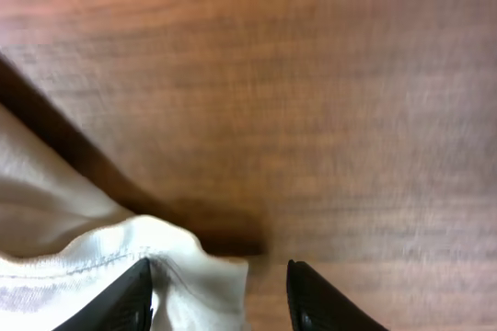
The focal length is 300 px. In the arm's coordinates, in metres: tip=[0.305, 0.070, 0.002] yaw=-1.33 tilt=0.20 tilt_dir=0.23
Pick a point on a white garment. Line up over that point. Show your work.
White garment: at (17, 203)
Going straight down, the gripper lands at: (225, 257)
Gap right in the picture ≈ -0.073 m
Gap up in the picture ≈ 0.019 m
Picture right, in the arm's axes = (cos(yaw), sin(yaw)) = (cos(-1.33), sin(-1.33)) = (0.238, -0.971)
Picture up, in the arm's axes = (-sin(yaw), cos(yaw)) = (0.971, 0.238)
Move = gap right × picture right + gap up × picture up = -0.073 × (0.238, -0.971) + 0.019 × (0.971, 0.238) = (0.001, 0.075) m
New position = tip + move = (0.305, 0.070) + (0.001, 0.075) = (0.306, 0.145) m
Length of the move = √(0.001² + 0.075²) = 0.075 m
Already lined up (within 0.02 m)? 0.075 ≥ 0.02, so no
